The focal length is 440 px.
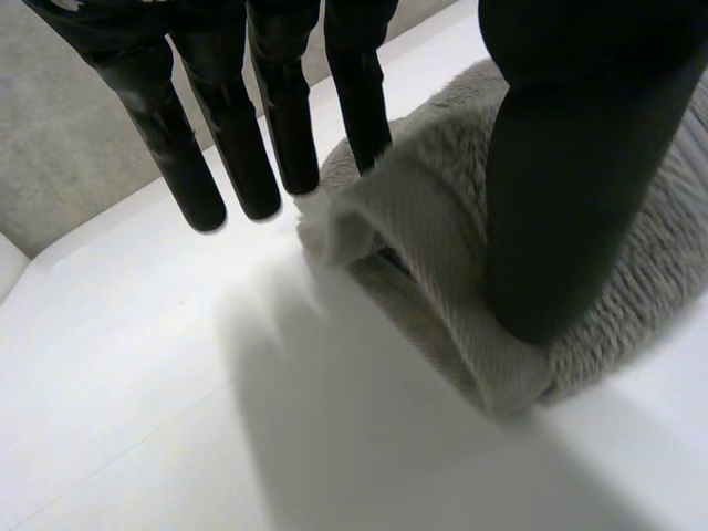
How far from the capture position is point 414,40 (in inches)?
25.52

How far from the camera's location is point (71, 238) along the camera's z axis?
0.580 meters

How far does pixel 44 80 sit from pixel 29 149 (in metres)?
0.093

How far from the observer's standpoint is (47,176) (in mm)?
588

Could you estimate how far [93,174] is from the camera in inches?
23.94

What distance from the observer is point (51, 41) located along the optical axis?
1.761ft

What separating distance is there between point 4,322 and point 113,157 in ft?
0.948

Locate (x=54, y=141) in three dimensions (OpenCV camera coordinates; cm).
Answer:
(-40.2, -17.2, 57.6)

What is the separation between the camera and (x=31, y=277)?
507 millimetres

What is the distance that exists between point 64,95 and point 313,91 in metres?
0.331

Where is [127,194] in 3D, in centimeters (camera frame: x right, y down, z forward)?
(-33.3, -11.0, 63.2)

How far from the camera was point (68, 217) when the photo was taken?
616mm

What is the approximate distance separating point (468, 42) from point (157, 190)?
1.511 ft

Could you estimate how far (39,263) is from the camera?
549 millimetres

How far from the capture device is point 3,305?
457 millimetres

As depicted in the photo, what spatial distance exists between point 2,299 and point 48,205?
167 mm

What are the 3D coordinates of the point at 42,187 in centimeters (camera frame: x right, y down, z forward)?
(-42.9, -11.2, 59.1)

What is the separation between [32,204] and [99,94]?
0.178 metres
